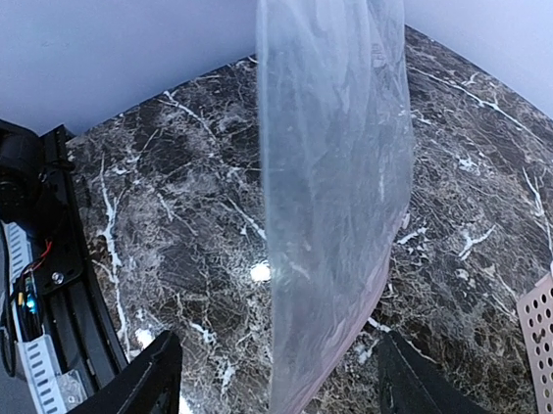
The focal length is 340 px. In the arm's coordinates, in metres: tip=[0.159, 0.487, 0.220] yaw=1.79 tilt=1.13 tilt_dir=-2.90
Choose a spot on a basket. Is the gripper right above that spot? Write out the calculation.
Basket: at (541, 310)
Where the gripper would land: (291, 390)
Error right in the image ~ 0.233 m
Error up in the image ~ 0.032 m
Image right, in the arm's axes = (cos(yaw), sin(yaw)) = (cos(1.79), sin(1.79)) = (-0.217, 0.976)
Image up, in the arm's axes = (-sin(yaw), cos(yaw)) = (-0.976, -0.217)
Move = error right * image right + error up * image up = 0.233 * (-0.217, 0.976) + 0.032 * (-0.976, -0.217) = (-0.082, 0.220) m
Goal = tip + move = (0.159, 0.487) + (-0.082, 0.220) = (0.077, 0.707) m
Length of the move = sqrt((-0.082)**2 + 0.220**2) = 0.235 m
Lined up (within 0.02 m)? 0.235 >= 0.02, so no
